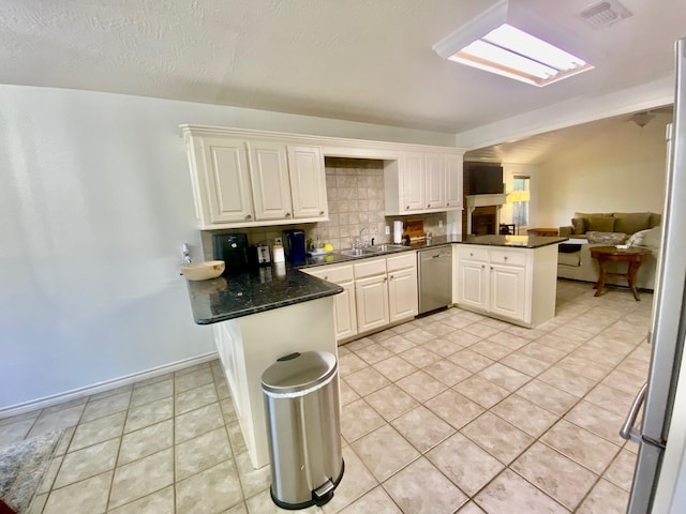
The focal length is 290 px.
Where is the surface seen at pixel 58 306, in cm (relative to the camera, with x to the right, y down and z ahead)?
(-227, 40, 229)

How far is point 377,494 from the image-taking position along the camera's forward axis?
4.71 feet

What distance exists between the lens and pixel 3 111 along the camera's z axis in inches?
79.9

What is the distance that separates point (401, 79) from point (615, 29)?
4.48ft

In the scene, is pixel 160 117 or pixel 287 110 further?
pixel 287 110

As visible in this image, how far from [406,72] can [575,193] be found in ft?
23.7

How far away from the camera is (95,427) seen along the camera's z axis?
2.05 meters

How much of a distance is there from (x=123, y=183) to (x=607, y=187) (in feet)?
29.8

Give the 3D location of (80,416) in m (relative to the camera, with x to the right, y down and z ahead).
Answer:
(-2.00, 1.21, 2.18)

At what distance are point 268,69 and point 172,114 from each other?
1057mm

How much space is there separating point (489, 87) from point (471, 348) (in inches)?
96.9

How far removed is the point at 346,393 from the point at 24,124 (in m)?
3.11

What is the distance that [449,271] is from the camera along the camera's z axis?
3781mm

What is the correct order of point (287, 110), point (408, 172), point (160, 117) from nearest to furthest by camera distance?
point (160, 117) < point (287, 110) < point (408, 172)

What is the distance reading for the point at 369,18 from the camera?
158cm

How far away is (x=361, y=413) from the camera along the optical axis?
2006 mm

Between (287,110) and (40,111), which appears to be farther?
(287,110)

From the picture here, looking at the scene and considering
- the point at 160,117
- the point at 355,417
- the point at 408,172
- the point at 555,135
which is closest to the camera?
the point at 355,417

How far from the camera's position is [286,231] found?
3068 mm

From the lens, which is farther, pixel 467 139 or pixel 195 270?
pixel 467 139

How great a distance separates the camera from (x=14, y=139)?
2.07m

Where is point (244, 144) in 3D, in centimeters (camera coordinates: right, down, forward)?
(-86, -99, 250)

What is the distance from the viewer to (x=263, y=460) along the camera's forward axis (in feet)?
5.39
